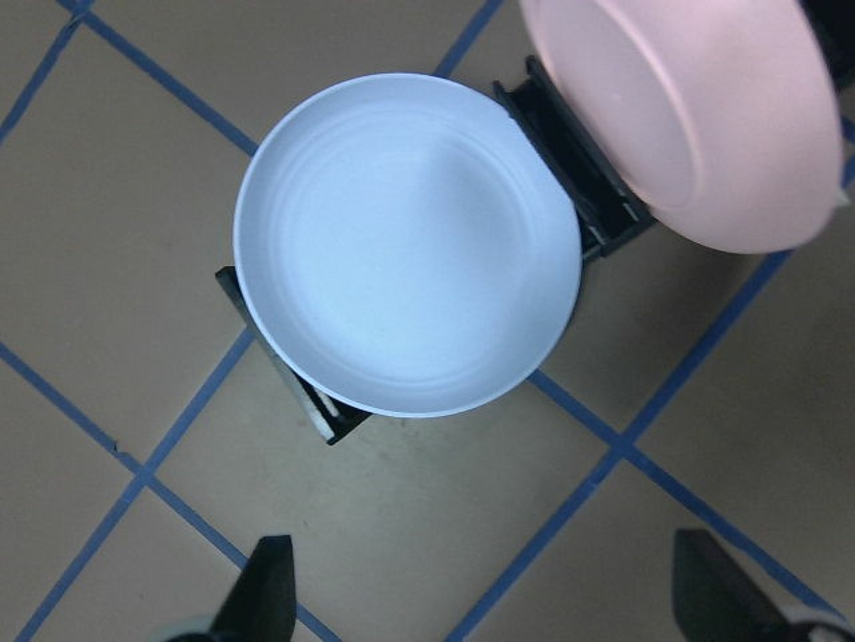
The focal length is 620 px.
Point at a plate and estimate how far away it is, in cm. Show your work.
Position in the image: (408, 250)
Opposite edges: (301, 104), (504, 391)
Span in the image = sqrt((504 - 301)**2 + (391 - 104)**2) = 352 px
True span ~ 19.8 cm
Distance from the camera = focal length * true span / span in the image = 620 * 19.8 / 352 = 34.9 cm
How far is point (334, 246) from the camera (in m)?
0.38
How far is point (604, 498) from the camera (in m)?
0.41
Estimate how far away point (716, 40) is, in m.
0.20
